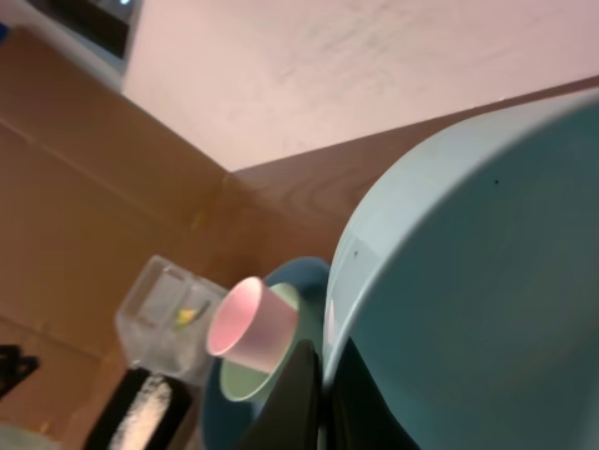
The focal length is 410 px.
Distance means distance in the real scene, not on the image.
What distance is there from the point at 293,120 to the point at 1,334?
2.823 feet

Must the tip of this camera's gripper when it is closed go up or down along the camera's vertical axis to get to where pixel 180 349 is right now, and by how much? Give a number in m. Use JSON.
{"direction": "down", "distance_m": 0.141}

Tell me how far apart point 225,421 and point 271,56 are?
0.448 metres

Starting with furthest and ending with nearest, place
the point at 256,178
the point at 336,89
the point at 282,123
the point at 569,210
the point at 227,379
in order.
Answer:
the point at 256,178
the point at 282,123
the point at 336,89
the point at 227,379
the point at 569,210

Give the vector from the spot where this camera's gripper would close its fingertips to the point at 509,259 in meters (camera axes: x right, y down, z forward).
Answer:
(0.061, -0.024, 0.026)

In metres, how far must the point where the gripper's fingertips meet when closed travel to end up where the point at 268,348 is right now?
0.263

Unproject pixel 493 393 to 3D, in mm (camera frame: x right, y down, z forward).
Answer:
(63, 55, 129)

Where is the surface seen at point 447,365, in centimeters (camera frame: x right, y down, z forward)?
(4.7, 4.5, 12.8)

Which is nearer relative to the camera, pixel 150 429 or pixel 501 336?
pixel 501 336

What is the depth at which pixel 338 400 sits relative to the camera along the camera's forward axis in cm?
6.7

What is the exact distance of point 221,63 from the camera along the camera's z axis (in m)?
0.640

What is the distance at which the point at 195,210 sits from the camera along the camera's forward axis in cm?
116.1

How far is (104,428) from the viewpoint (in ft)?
2.303

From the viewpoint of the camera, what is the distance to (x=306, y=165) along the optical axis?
72.9cm

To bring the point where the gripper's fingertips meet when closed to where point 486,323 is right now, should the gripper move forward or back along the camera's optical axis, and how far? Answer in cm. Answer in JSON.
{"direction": "forward", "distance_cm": 3.3}

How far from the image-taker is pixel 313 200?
0.619m

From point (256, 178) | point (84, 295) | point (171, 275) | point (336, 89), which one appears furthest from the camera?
point (84, 295)

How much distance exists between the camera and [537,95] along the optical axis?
35.9cm

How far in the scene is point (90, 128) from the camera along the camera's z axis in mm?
1032

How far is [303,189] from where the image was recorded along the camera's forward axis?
67.8cm

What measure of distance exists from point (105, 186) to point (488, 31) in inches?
38.44

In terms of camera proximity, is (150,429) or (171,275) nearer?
(150,429)

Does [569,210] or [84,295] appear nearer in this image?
[569,210]

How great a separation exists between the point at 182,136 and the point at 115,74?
22.2 cm

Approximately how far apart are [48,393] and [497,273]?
1.188 m

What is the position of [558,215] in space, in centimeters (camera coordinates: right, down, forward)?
(7.5, -0.3, 11.3)

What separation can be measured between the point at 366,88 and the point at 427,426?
44.5cm
